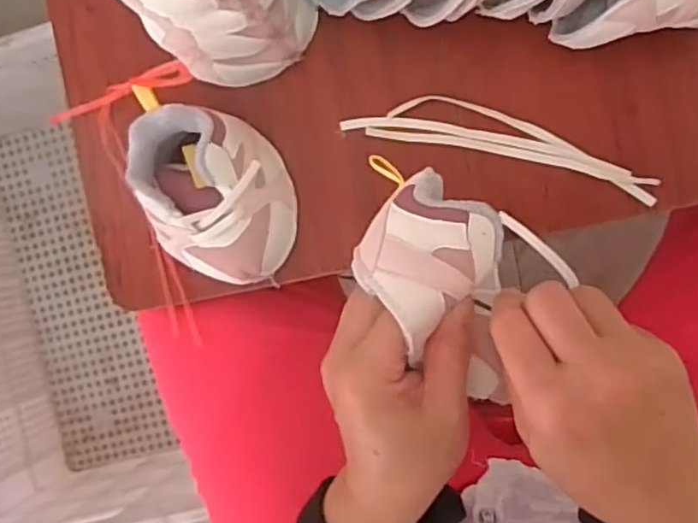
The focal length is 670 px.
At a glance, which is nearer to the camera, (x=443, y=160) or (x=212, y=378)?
(x=443, y=160)

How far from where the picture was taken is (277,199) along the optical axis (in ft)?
1.605

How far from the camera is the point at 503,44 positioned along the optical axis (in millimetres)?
459

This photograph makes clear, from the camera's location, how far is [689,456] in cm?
28.1

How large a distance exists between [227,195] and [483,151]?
183mm

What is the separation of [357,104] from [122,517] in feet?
2.003

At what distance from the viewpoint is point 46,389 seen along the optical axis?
1.132 meters

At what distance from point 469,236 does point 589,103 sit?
0.656 ft

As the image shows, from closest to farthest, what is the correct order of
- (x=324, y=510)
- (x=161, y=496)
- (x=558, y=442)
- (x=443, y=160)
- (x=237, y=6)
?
(x=558, y=442) → (x=324, y=510) → (x=237, y=6) → (x=443, y=160) → (x=161, y=496)

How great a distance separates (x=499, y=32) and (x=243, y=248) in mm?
234

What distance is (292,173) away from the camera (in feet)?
1.635

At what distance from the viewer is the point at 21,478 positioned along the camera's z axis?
103.6 cm

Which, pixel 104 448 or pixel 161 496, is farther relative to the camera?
pixel 104 448

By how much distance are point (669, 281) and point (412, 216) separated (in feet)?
1.024

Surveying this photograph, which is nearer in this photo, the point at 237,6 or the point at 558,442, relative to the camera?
the point at 558,442

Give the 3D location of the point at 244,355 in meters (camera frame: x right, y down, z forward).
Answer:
(-0.080, 0.072, 0.530)

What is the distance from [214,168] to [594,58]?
268mm

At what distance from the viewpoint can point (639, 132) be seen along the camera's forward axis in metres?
0.453

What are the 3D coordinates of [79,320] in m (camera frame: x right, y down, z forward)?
(-0.444, 0.098, 1.148)

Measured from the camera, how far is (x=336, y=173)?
1.631 ft

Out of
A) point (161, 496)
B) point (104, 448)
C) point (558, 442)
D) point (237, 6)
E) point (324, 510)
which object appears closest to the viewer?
point (558, 442)

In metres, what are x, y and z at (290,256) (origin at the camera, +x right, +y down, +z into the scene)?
(-0.043, -0.004, 0.506)

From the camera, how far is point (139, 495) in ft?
2.939
